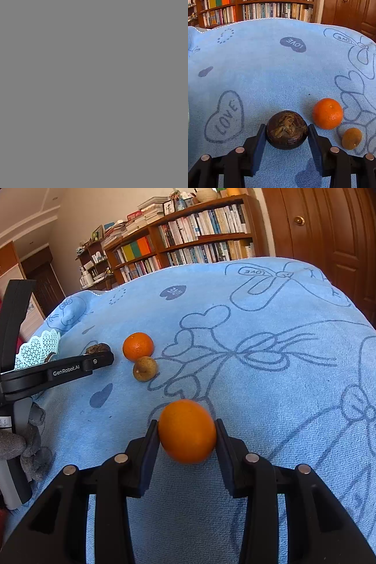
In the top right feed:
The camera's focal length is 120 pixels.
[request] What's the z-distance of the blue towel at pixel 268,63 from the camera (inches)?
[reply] ~8.6 in.
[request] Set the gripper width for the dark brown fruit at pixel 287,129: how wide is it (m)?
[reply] ~0.041 m.
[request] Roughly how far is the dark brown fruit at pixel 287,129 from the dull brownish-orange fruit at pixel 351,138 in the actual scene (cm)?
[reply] ~7.8 cm.
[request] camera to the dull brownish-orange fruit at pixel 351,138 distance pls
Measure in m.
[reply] ~0.118 m.
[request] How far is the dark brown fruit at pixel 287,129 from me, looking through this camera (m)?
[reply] ~0.105 m.
